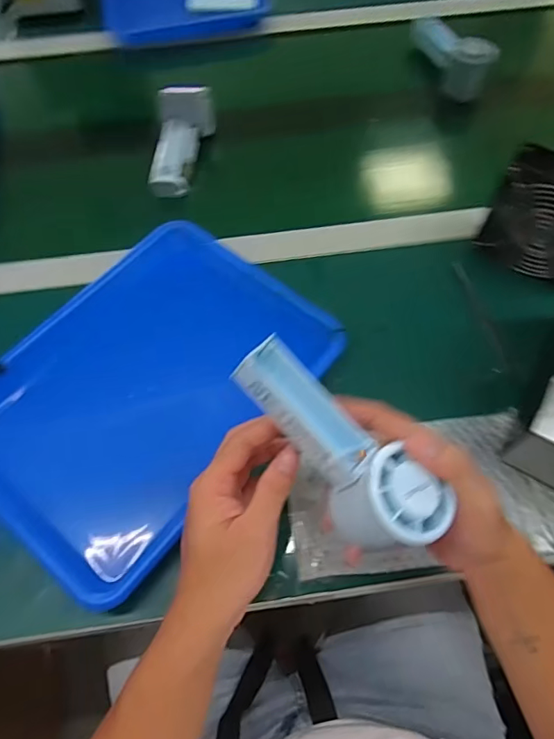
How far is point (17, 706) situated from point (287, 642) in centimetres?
34.8

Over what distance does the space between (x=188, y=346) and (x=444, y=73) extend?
531mm

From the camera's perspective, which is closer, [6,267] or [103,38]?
[6,267]

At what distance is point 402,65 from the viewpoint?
0.76 metres

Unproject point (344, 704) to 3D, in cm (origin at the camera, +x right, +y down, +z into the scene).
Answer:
(6.6, 32.8, 49.8)

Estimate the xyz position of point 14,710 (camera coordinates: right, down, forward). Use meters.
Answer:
(-0.330, 0.428, 0.638)

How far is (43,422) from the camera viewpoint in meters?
0.50

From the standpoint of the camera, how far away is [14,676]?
64.7cm

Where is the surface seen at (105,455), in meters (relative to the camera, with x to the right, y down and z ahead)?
(-0.170, 0.085, 0.506)

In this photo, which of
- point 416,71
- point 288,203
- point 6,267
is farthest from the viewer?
point 288,203

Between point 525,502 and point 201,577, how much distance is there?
0.30 meters

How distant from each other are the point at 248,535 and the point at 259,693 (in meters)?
0.30

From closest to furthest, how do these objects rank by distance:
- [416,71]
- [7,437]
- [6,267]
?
1. [7,437]
2. [6,267]
3. [416,71]

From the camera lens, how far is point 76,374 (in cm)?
51.7

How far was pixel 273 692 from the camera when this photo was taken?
516mm

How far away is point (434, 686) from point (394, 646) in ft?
0.16

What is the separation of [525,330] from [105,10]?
2.550 ft

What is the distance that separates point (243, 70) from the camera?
803 mm

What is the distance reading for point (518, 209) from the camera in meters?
0.54

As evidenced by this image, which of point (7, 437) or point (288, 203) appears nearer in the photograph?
point (7, 437)

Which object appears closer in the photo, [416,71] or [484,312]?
[484,312]

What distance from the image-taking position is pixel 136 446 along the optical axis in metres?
0.52

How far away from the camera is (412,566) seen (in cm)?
42.1
